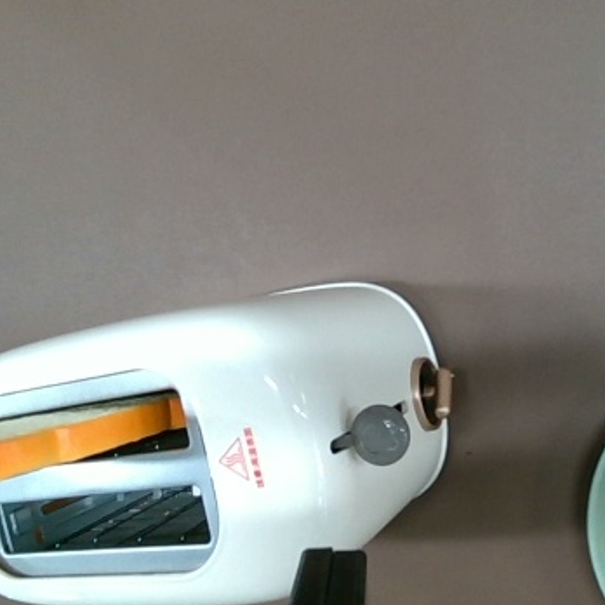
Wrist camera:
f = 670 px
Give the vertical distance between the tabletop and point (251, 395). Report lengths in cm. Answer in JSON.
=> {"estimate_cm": 16.1}
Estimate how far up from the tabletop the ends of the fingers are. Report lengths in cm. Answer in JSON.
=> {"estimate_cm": 24.7}
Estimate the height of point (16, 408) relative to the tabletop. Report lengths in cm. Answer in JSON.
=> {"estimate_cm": 15.5}
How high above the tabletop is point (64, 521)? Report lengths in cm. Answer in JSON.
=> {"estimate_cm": 14.3}
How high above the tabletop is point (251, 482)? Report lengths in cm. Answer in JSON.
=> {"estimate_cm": 16.2}
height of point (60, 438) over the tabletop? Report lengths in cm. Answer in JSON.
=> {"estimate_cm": 19.2}
